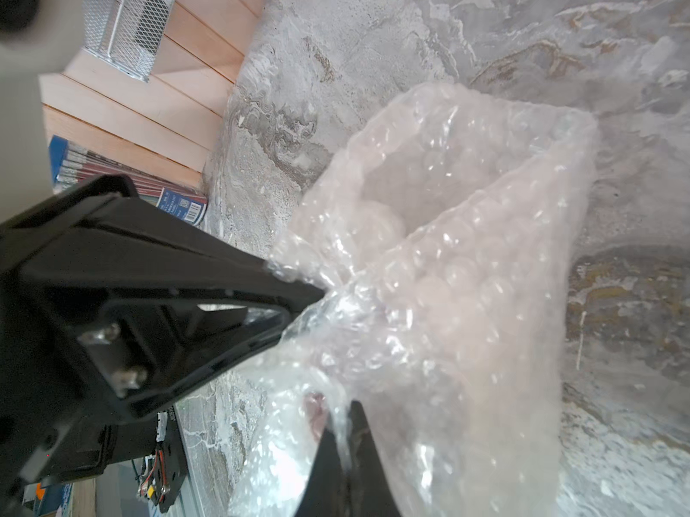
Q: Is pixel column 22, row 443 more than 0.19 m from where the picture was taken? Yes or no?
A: No
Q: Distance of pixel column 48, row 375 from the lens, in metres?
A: ~0.083 m
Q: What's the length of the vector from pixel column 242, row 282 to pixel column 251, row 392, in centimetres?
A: ~27.3 cm
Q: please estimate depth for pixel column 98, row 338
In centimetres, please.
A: ~8.4 cm
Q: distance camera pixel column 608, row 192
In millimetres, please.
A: ~142 mm
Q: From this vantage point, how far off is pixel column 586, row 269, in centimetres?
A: ~14.2 cm
